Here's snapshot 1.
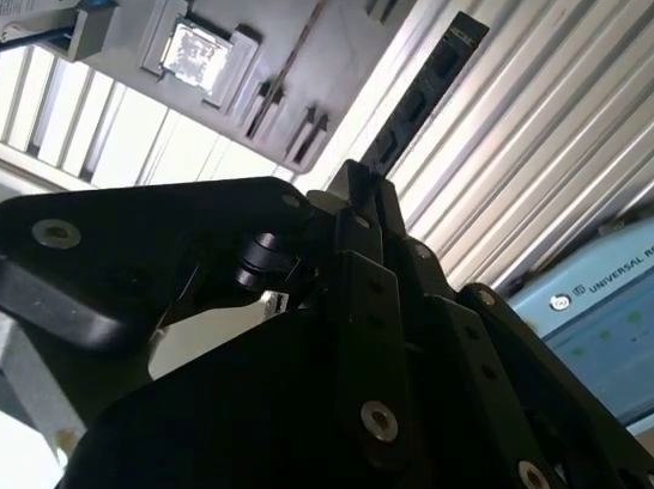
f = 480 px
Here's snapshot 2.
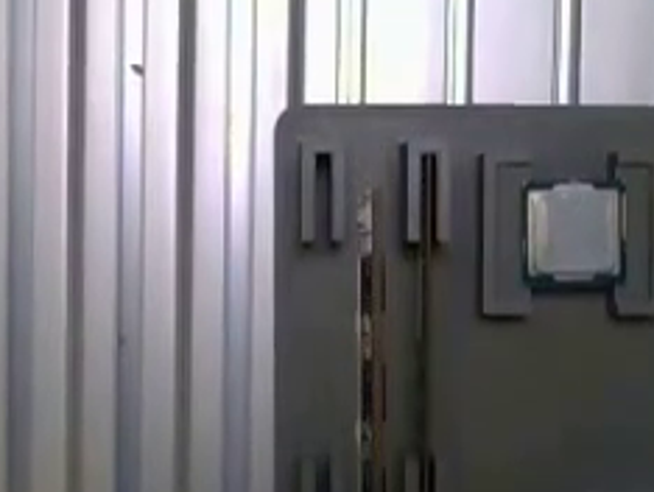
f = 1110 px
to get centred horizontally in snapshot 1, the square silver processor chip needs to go right.
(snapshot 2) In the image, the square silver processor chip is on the right.
